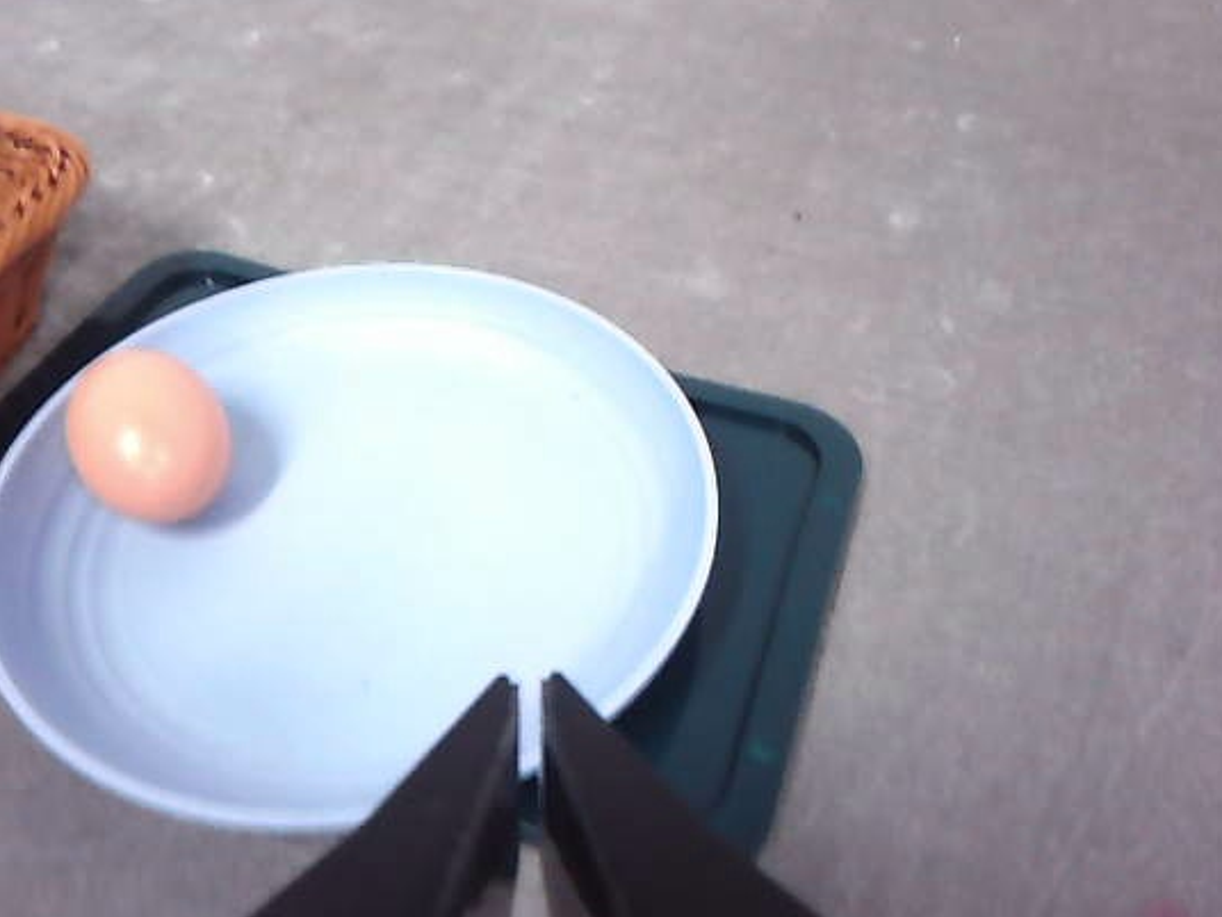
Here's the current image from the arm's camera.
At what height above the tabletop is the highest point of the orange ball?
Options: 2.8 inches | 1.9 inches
1.9 inches
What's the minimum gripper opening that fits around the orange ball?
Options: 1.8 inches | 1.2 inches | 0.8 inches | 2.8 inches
1.8 inches
